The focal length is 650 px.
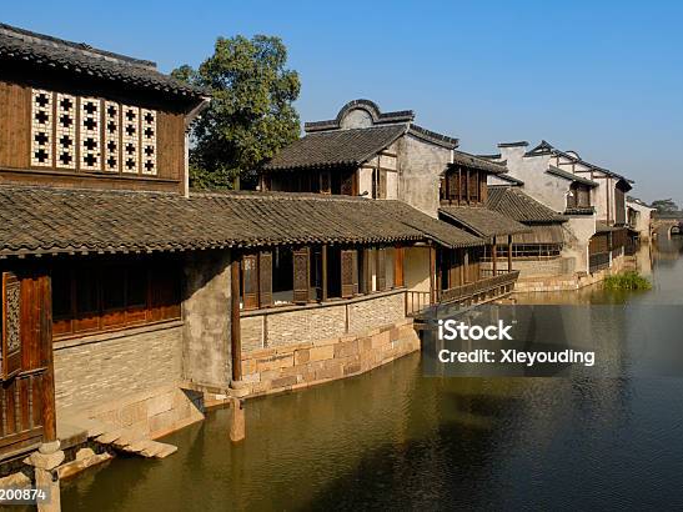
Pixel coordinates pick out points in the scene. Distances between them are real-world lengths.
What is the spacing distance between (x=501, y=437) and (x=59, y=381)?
9503 mm

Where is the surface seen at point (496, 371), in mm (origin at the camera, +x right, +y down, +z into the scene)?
(5087, 3794, 21276)

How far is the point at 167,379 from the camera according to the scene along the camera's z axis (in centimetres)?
1492

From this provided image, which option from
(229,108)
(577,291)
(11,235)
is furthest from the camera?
(577,291)

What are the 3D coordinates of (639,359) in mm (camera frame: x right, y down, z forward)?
(10204, 3522, 22048)

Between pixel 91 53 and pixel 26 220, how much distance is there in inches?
219

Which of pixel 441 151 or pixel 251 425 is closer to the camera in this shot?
pixel 251 425

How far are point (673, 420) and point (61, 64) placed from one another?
16003mm

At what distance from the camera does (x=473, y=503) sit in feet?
37.8

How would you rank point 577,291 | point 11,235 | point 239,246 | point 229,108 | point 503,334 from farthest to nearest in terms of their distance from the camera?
point 577,291 → point 229,108 → point 503,334 → point 239,246 → point 11,235

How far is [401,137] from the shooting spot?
28156mm

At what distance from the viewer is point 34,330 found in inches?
408

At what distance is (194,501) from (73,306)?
173 inches

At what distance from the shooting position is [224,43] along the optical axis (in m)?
33.3

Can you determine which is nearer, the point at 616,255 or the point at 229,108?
the point at 229,108

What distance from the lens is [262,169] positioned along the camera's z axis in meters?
29.0

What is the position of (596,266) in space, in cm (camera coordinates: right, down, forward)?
(1765, 74, 4474)

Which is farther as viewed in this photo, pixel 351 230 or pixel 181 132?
pixel 351 230

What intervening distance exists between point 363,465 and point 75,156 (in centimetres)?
877

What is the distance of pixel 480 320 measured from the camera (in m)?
27.0

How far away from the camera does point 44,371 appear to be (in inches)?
411

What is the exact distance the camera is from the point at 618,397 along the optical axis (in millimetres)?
17740

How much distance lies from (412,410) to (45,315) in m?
9.89
